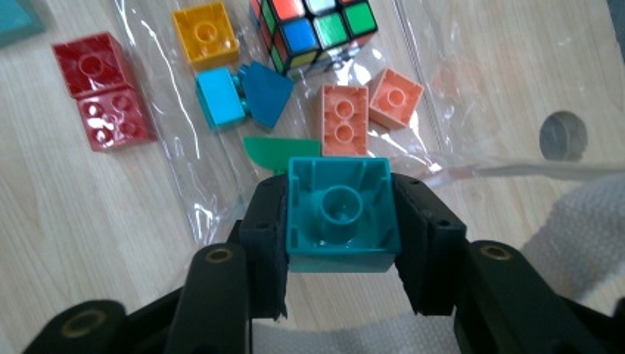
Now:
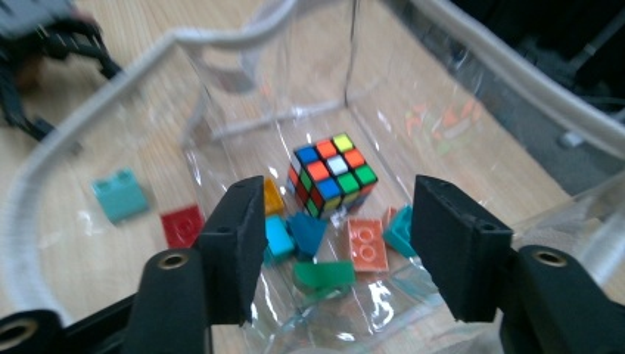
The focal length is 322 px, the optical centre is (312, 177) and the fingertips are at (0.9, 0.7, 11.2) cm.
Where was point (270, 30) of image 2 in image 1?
out of view
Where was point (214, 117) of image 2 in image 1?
out of view
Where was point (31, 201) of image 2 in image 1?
out of view
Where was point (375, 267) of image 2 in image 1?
[351, 151]
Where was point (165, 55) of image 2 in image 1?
out of view
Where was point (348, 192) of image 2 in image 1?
[329, 45]
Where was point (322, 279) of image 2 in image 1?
[278, 160]
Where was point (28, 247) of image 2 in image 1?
out of view
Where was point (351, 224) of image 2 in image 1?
[326, 93]
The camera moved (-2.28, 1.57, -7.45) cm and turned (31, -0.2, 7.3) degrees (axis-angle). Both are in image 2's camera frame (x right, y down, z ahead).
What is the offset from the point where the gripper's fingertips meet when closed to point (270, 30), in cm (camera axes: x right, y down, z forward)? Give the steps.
In image 1: out of view, so can't triangulate
Estimated depth ≈ 15.4 cm
Right of the camera = (x - centre x) · depth / focal length = (270 - 312) · 15.4 / 322 = -2.0 cm
Down from the camera = (y - centre y) · depth / focal length = (30 - 177) · 15.4 / 322 = -7.0 cm
Offset = (right, down, depth) - fingertips = (-2.0, -7.0, 15.4) - (0.9, 0.7, 11.2) = (-2.9, -7.7, 4.2) cm
Between the fingers? no
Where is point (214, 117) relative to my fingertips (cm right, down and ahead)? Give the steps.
In image 1: out of view, so can't triangulate
Estimated depth ≈ 34.4 cm
Right of the camera = (x - centre x) · depth / focal length = (214 - 312) · 34.4 / 322 = -10.5 cm
Down from the camera = (y - centre y) · depth / focal length = (117 - 177) · 34.4 / 322 = -6.4 cm
Offset = (right, down, depth) - fingertips = (-10.5, -6.4, 34.4) - (0.9, 0.7, 11.2) = (-11.4, -7.1, 23.2) cm
Between the fingers? no
